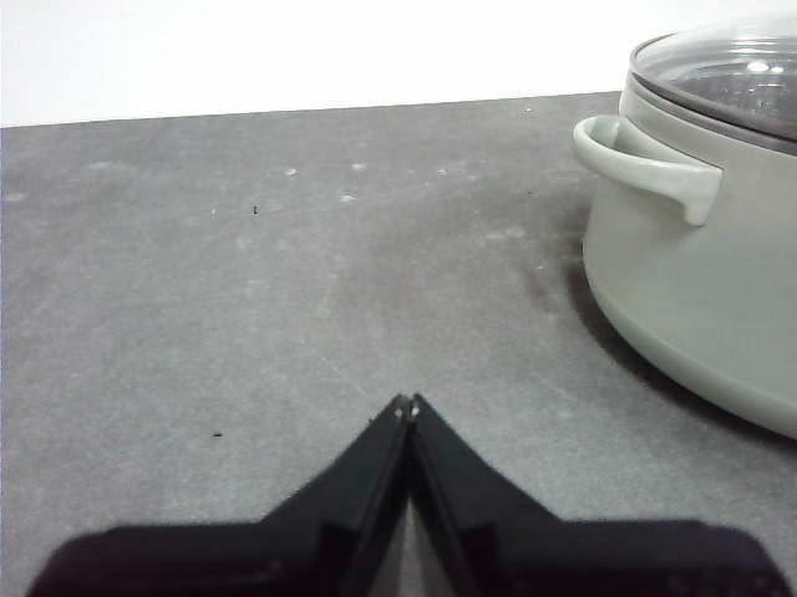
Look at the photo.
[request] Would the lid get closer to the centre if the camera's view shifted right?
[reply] yes
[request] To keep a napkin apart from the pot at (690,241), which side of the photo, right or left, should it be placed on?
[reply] left
